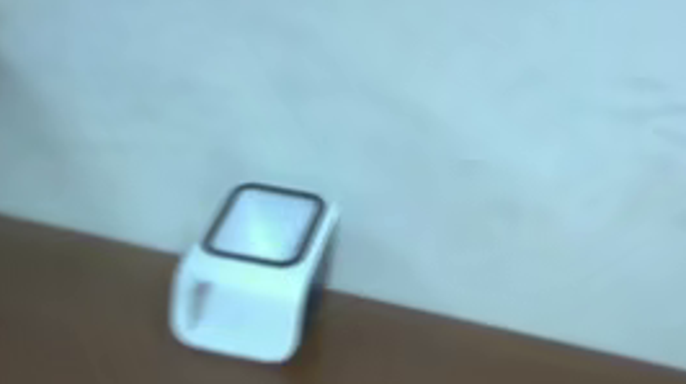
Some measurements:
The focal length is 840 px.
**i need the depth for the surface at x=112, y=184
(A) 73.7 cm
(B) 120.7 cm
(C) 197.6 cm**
A

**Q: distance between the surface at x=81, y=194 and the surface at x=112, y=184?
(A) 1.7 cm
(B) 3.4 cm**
B

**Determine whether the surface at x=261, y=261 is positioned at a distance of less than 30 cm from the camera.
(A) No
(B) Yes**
A

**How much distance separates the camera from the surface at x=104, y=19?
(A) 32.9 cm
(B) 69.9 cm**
B

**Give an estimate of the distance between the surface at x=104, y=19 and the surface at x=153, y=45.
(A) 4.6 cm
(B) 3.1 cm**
A

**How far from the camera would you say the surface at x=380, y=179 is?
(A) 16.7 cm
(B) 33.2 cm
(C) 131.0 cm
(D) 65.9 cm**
D

